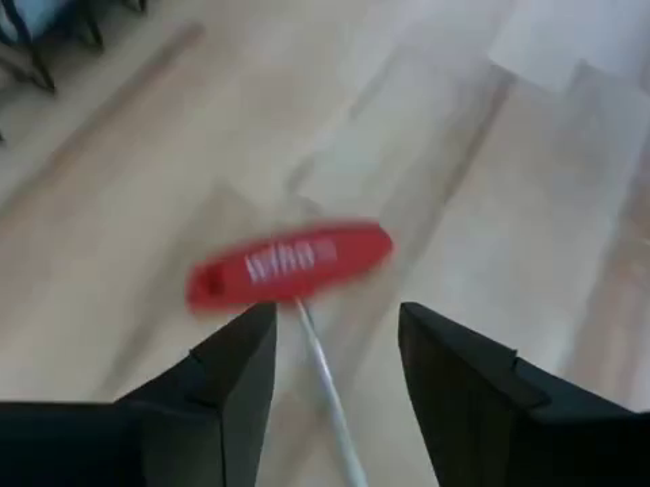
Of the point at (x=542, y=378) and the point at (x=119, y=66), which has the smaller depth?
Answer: the point at (x=542, y=378)
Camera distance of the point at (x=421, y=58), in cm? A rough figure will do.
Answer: 22 centimetres
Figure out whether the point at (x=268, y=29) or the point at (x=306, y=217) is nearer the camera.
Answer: the point at (x=306, y=217)
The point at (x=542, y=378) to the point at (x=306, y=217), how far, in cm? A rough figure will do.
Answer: 12 centimetres
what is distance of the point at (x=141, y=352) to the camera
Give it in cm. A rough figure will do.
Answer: 15 centimetres
